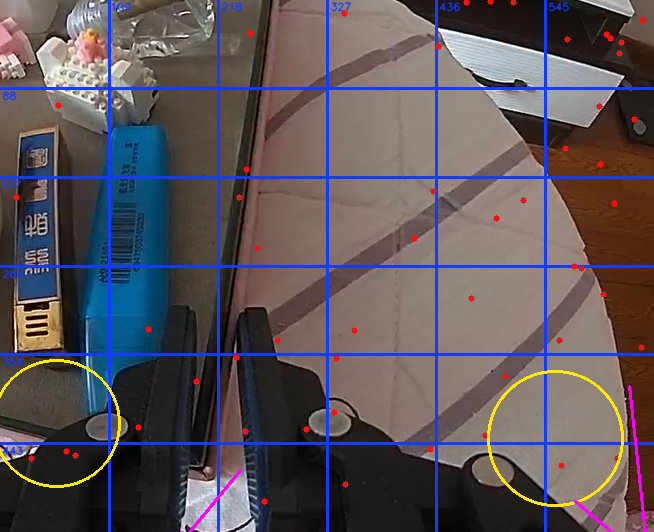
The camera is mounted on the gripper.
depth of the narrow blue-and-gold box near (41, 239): 14.5cm.
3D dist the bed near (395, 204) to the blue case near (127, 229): 9.4cm.
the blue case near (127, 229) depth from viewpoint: 15.7cm.
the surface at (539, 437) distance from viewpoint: 16.7cm.
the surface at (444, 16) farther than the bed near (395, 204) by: 67.9cm.
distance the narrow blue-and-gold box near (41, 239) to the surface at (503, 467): 13.8cm.
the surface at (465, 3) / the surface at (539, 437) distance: 91.2cm.
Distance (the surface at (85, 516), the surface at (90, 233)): 12.4cm.
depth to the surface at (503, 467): 7.7cm.
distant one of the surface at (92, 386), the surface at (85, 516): The surface at (92, 386).
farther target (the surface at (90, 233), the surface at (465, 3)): The surface at (465, 3).
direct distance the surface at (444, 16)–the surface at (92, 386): 91.8cm.
